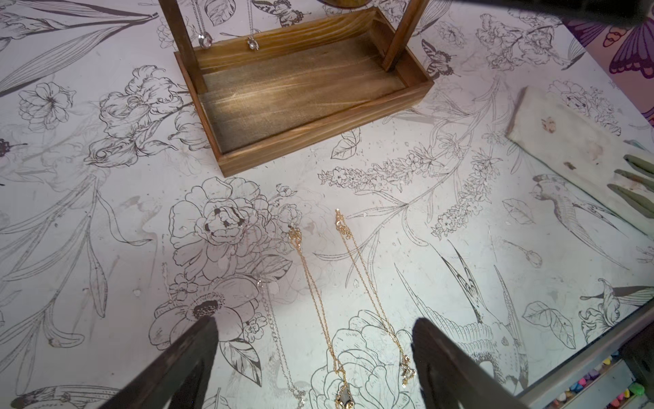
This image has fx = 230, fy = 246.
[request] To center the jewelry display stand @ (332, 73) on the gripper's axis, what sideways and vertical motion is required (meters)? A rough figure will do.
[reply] Right by 0.02 m, up by 0.09 m
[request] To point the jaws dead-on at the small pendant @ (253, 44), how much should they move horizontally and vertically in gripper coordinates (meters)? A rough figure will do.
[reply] Left by 0.08 m, up by 0.12 m
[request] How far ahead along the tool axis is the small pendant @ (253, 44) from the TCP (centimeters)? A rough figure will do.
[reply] ~28 cm
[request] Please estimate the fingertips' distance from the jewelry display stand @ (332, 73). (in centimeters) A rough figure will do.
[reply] ~34 cm
